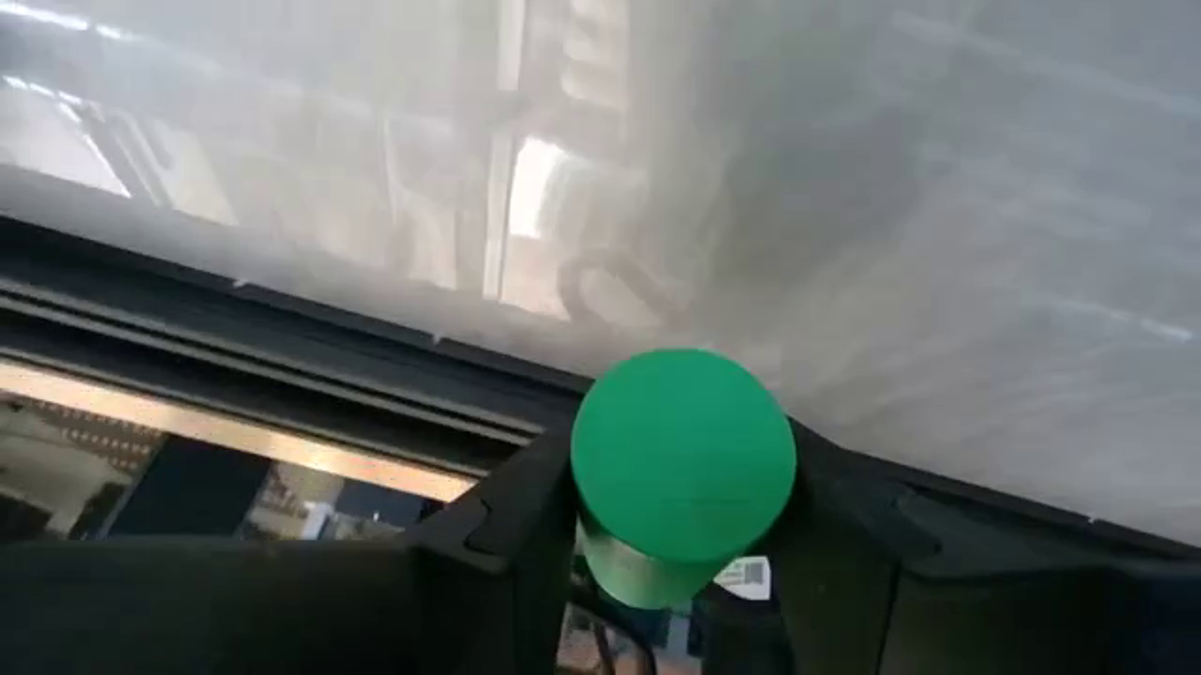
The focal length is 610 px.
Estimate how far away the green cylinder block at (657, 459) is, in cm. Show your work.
Actual size: about 3.0 cm
Endpoints: (593, 386), (740, 554)
Size in pixels = sqrt((740 - 593)^2 + (554 - 386)^2) = 223 px
Depth = focal length * actual size / size in pixels = 610 * 3.0 / 223 = 8.2 cm
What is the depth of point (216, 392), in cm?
21.0
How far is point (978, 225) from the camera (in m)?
0.11
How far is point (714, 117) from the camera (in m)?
0.10
